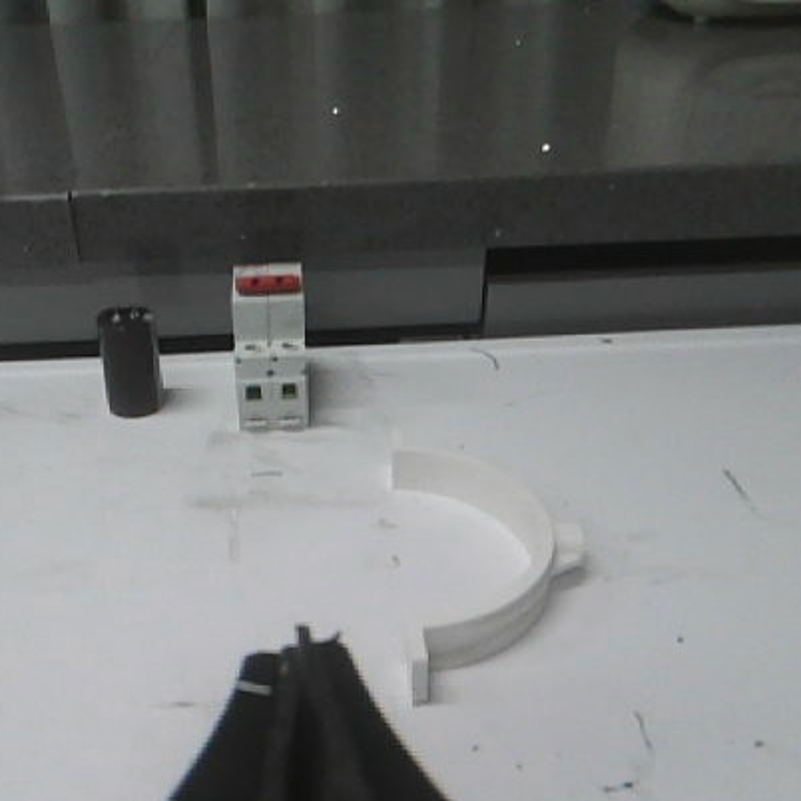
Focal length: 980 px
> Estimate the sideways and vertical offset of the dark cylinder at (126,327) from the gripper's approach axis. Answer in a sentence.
The gripper should go 83 millimetres to the left and 40 millimetres down.
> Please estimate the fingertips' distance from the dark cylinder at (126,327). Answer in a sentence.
Measured from the fingertips, the dark cylinder at (126,327) is 389 millimetres away.
